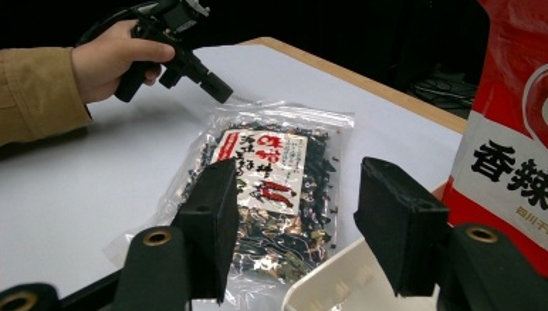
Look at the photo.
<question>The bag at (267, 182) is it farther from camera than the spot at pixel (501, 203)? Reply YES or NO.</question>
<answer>YES</answer>
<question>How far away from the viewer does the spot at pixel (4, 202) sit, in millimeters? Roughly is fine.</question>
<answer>323</answer>
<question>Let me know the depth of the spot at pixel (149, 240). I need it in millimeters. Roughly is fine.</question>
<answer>67</answer>
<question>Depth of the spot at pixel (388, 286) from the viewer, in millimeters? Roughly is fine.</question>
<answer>243</answer>
